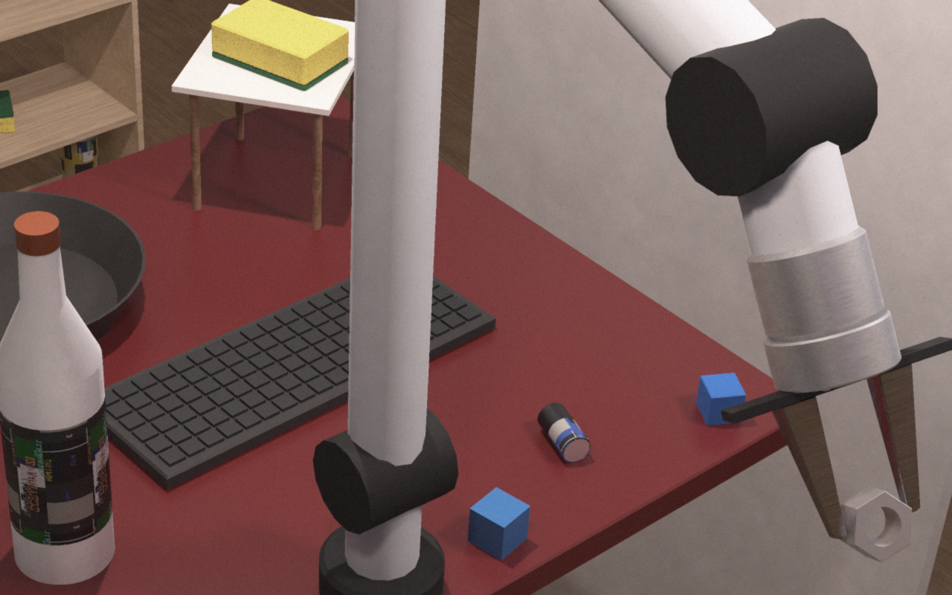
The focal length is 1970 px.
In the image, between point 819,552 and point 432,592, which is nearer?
point 432,592

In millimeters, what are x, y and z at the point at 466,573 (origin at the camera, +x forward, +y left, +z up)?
(1522, 7, -213)

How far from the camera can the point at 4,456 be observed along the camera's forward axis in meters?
1.44

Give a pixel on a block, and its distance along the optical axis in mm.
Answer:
(498,523), 1521 mm

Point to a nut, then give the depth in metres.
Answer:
[892,529], 1.023 metres

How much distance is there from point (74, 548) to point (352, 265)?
334mm

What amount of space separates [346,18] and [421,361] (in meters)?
2.97

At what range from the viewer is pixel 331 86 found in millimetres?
1841

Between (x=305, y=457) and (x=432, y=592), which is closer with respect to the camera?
(x=432, y=592)

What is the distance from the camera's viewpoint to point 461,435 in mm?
1659

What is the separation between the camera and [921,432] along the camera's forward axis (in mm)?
1959

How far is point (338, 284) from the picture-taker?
180.5 cm

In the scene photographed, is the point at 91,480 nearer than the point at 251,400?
Yes

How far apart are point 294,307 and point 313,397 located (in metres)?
0.13

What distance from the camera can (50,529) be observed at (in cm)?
145.4

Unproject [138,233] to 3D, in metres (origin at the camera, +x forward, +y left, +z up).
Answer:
(1.879, 0.322, 0.061)

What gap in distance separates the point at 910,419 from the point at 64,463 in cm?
66.2

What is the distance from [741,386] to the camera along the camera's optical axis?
1.69 metres

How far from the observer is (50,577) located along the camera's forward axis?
1.48 metres
